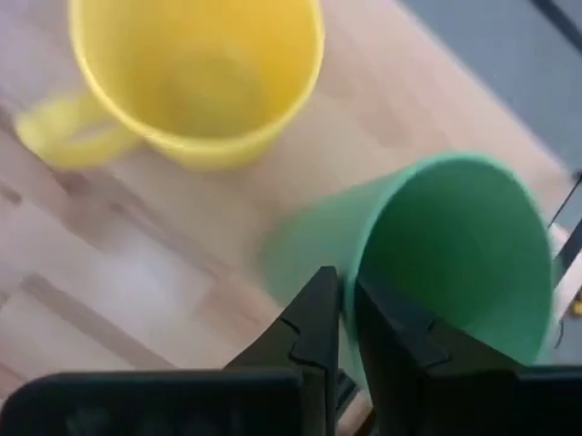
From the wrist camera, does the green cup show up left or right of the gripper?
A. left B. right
B.

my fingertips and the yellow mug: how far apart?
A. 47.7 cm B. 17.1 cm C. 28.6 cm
B.

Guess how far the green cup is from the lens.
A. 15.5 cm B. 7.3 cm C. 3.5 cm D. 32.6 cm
A.

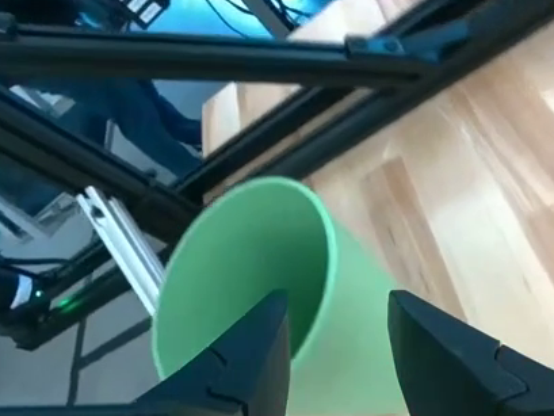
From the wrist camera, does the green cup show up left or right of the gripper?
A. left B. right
A.

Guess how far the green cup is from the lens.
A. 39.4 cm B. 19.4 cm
B.

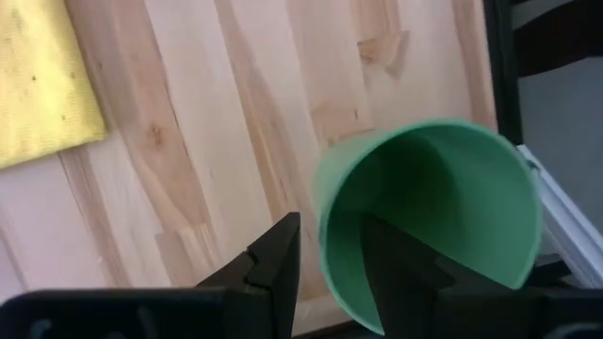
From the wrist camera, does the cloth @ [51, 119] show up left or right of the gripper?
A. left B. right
A.

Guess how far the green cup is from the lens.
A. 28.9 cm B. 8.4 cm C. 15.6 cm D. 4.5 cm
C.

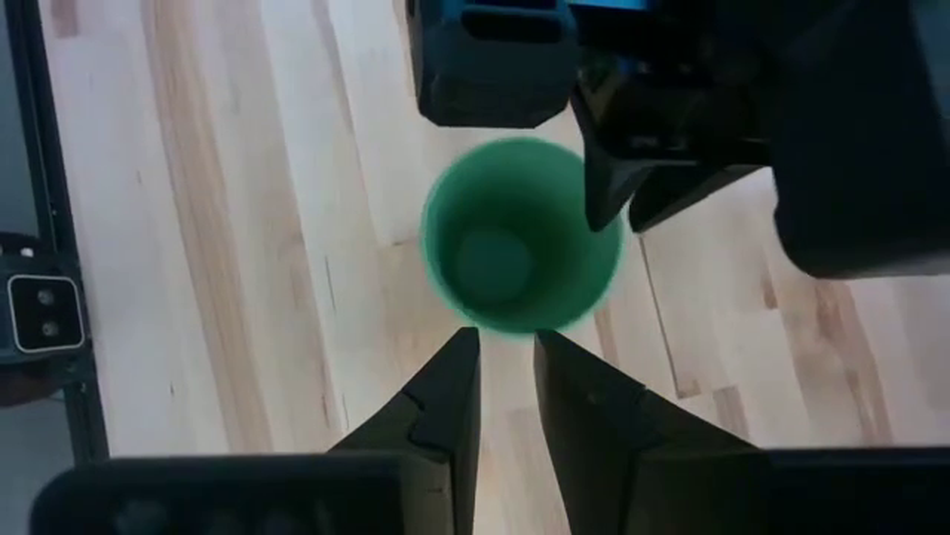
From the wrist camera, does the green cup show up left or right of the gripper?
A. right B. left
A.

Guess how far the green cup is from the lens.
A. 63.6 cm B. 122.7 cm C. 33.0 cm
C.

